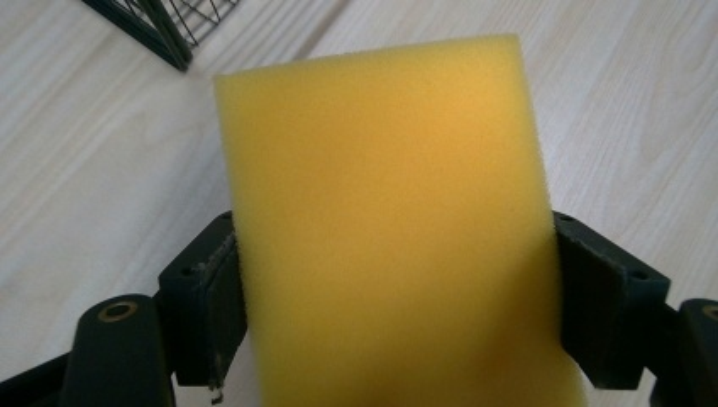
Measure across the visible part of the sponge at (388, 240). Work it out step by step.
Physical span ≈ 6.8 cm
Endpoints: (243, 261), (550, 217)
Span in pixels = √((550 − 243)² + (261 − 217)²) = 310 px
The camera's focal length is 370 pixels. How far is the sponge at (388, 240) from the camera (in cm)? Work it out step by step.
Distance = focal length × physical span / span in pixels = 370 × 6.8 / 310 = 8.1 cm
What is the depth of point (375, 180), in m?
0.074
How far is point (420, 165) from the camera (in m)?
0.074
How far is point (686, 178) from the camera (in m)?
0.166
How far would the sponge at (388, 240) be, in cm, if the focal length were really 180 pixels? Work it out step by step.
Distance = focal length × physical span / span in pixels = 180 × 6.8 / 310 = 3.9 cm
